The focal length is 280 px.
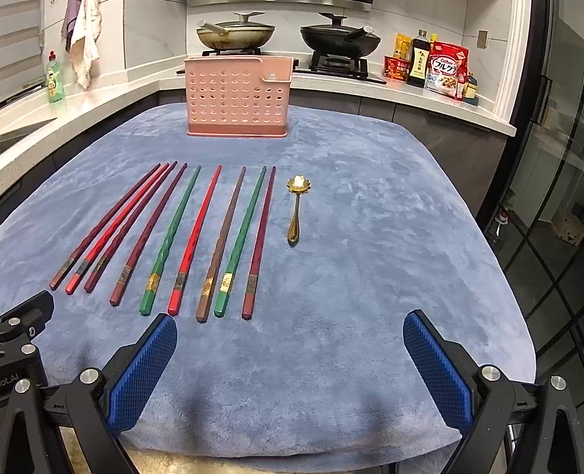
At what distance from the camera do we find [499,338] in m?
0.195

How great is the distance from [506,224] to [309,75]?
4.047ft

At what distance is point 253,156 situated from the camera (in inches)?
16.16

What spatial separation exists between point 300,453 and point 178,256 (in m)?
0.191

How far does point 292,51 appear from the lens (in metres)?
1.181

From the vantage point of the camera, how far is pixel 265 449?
0.130m

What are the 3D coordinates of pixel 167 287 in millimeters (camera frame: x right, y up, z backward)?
(-104, -42, -215)

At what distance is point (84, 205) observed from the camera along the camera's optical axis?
287 millimetres

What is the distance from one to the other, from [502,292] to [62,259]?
18.57 inches

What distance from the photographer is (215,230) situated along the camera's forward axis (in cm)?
27.4

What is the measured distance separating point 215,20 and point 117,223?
1.361 m

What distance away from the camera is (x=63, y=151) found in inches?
17.02

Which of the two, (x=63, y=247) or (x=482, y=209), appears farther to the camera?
(x=482, y=209)

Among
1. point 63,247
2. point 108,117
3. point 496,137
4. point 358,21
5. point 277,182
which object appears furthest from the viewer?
point 358,21

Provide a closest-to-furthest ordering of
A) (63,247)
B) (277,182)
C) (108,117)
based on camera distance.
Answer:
(63,247), (277,182), (108,117)

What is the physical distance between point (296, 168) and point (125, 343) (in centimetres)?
30.8

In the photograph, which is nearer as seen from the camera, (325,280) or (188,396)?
(188,396)

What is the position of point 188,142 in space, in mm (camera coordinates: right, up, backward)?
(-179, 164, -445)

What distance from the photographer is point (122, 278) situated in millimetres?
209

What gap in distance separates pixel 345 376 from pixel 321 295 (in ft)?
0.237

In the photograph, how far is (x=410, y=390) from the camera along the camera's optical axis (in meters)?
0.162

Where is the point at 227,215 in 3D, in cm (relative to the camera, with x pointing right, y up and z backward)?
(-6.8, 2.2, -28.9)

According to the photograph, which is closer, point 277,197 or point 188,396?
point 188,396
